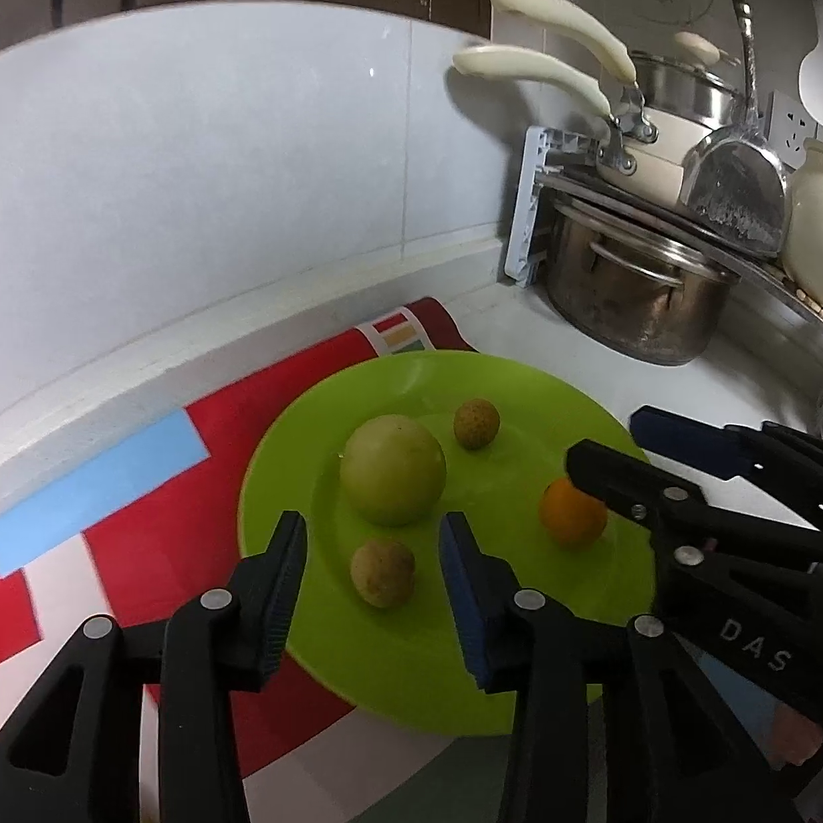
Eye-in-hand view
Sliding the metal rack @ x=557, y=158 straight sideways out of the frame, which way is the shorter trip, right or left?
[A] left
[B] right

B

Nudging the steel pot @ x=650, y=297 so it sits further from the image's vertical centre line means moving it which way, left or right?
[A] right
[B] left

A

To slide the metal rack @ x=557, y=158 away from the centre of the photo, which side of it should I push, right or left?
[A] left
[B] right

A

